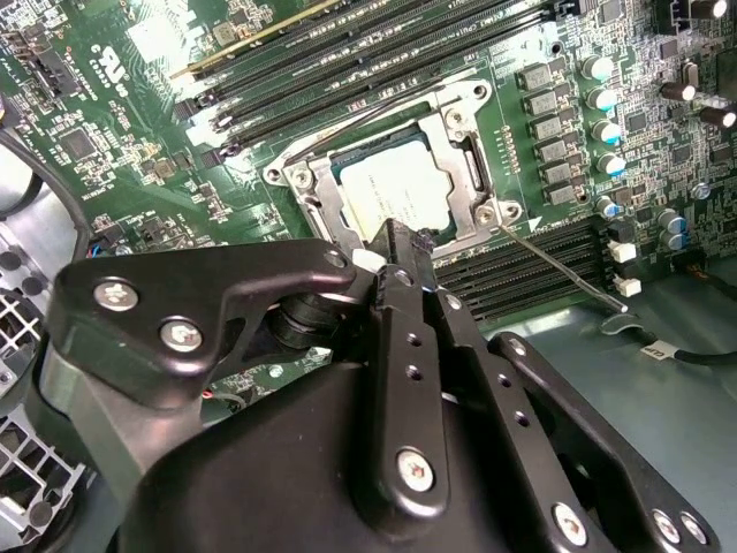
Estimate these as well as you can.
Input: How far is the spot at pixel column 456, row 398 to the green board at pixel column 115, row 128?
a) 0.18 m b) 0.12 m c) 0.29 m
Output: a)
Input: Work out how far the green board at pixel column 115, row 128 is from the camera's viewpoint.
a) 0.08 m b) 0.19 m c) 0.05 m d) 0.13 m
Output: b)
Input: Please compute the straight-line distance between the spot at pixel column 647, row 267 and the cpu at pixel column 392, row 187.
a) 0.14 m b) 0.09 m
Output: a)
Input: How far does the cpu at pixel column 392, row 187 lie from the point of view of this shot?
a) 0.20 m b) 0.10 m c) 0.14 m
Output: a)
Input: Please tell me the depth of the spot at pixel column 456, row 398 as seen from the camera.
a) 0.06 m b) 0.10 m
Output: b)
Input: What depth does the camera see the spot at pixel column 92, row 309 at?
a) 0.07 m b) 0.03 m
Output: a)
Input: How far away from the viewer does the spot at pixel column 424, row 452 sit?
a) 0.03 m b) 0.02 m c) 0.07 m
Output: c)
